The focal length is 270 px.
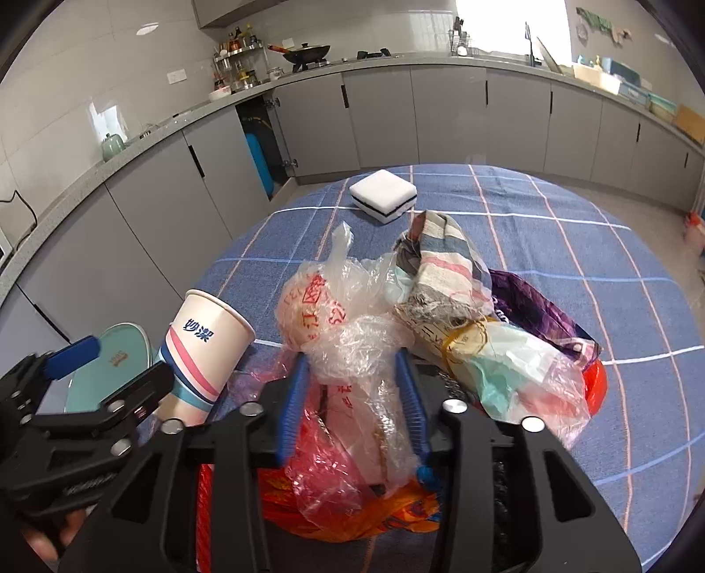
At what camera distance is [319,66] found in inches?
50.77

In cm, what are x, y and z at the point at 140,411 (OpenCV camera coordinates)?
(-9.5, 5.6, 8.7)

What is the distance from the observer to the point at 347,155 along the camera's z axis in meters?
1.58

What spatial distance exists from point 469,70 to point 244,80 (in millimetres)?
1579

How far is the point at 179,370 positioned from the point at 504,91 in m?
1.75

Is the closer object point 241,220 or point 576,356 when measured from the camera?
point 576,356

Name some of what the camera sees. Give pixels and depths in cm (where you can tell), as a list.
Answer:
- orange wrapper [375, 516]: 10.0 cm
- white sponge [383, 199]: 28.0 cm
- cup [207, 348]: 14.8 cm
- striped packet [444, 260]: 13.1 cm
- purple wrapper [538, 309]: 14.0 cm
- crumpled clear plastic bag [348, 348]

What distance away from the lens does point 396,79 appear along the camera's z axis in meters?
1.15

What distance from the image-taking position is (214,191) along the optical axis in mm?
1001

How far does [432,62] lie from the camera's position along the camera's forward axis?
101.7 centimetres

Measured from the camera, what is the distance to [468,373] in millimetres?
111

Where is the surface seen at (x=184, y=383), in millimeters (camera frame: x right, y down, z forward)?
(-98, 56, 135)

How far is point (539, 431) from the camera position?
56 mm

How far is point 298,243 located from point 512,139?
1.64 metres

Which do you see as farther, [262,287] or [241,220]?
[241,220]

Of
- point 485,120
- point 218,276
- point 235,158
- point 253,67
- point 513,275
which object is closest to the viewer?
point 513,275

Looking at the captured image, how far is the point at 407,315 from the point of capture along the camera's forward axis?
4.79 inches

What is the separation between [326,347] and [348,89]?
1.62 m
